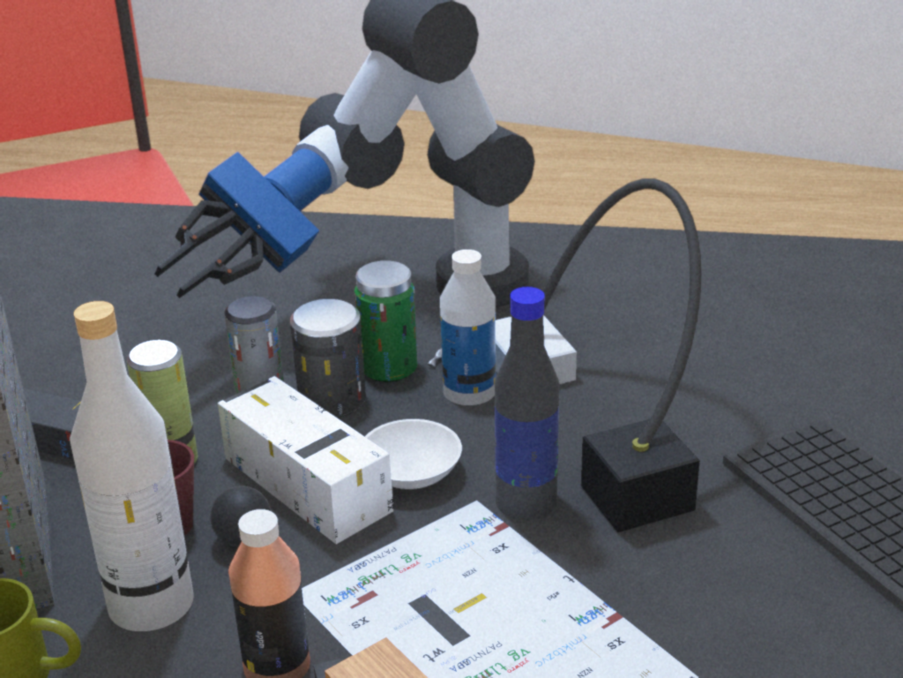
Query: Going by depth from the camera, is the jar located at [386, 320] the nearer one relative to the bottle located at [526, 415]? (Y/N)
Result: N
Query: distance camera the mug located at [27, 636]
In feet, please. Digits only.
Result: 3.4
Query: Find the depth of the point at [723, 635]. In feet, please. Digits only.
Result: 3.6
Query: What's the length of the vector from the bottle located at [526, 415] to the mug located at [27, 636]? In feet, please. Digits only.
Result: 1.5
Query: How far from the camera would you say the point at [39, 436] is? In feet, please. Digits only.
Result: 4.4
Query: How far from the camera would you say the point at [339, 397] is? In feet, please. Digits only.
Result: 4.5
Query: Distance of the point at [239, 402] from the lens? In feet, please. Digits only.
Result: 4.3
